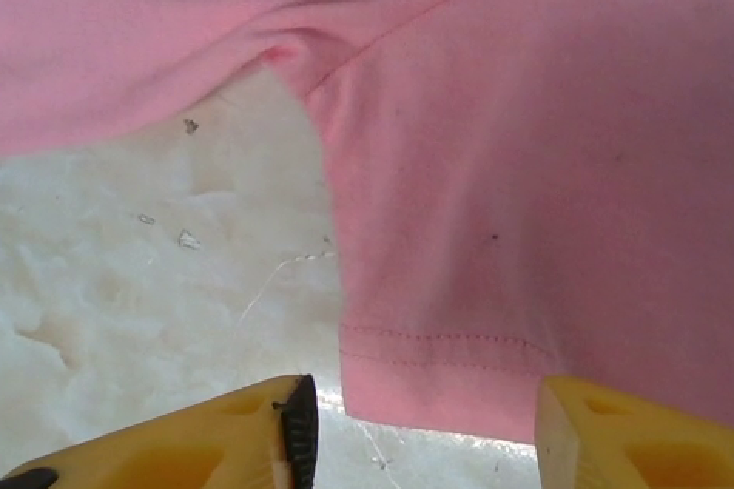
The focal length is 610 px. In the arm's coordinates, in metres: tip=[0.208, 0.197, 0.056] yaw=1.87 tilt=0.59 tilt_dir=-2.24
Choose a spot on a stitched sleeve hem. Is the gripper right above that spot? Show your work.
Stitched sleeve hem: pixel (452, 346)
Going straight down, the gripper lands at: (497, 337)
Gap right in the picture ~ -0.011 m
Gap up in the picture ~ -0.003 m
Picture right, in the arm's axes = (cos(yaw), sin(yaw)) = (cos(1.87), sin(1.87)) = (-0.295, 0.956)
Picture up, in the arm's axes = (-sin(yaw), cos(yaw)) = (-0.956, -0.295)
Move = gap right * picture right + gap up * picture up = -0.011 * (-0.295, 0.956) + (-0.003) * (-0.956, -0.295) = (0.006, -0.010) m
Goal = tip + move = (0.208, 0.197) + (0.006, -0.010) = (0.214, 0.187) m
Distance to move = sqrt(0.006**2 + (-0.010)**2) = 0.012 m
Lined up (within 0.02 m)? 0.012 < 0.02, so yes
